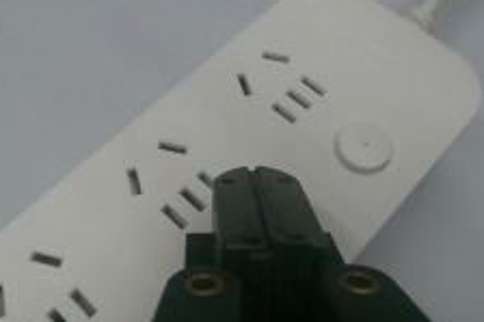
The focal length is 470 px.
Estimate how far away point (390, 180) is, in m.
0.120
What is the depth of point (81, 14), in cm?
18.8
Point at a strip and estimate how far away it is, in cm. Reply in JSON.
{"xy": [176, 199], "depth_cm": 11.8}
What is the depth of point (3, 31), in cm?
18.3
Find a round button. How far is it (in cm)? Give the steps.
Position in the image: (364, 148)
Endpoints: (335, 148), (392, 148)
Size in pixels = 392 - 335 = 57 px
Actual size ~ 1.5 cm
Distance from the camera = focal length * actual size / size in pixels = 470 * 1.5 / 57 = 12.4 cm
